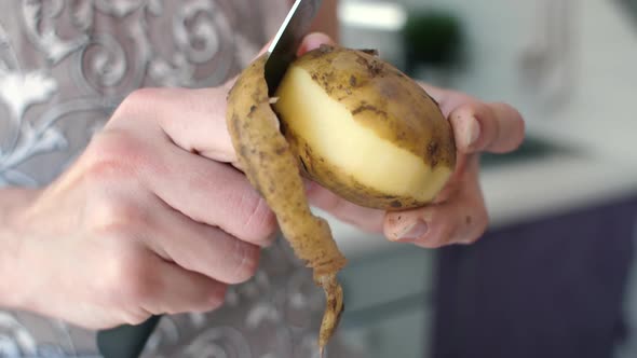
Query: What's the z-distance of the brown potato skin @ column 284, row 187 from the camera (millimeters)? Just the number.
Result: 352
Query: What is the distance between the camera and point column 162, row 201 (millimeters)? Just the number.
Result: 392
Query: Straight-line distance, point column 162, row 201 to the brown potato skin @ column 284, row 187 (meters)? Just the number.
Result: 0.071
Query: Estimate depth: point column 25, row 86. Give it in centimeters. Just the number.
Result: 47.2
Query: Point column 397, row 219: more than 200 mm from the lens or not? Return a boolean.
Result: true
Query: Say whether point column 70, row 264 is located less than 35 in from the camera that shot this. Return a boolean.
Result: true
